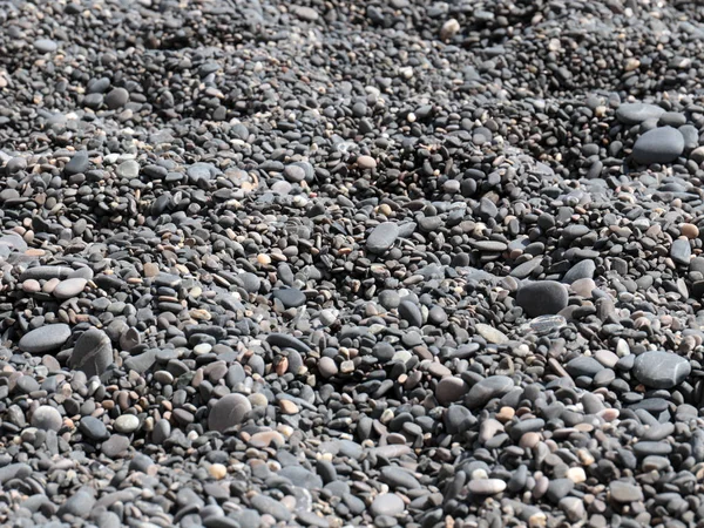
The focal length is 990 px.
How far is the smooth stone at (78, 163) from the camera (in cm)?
307.8
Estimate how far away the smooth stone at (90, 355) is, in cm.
238.3
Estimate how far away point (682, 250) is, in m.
2.736
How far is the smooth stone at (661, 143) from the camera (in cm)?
323.2
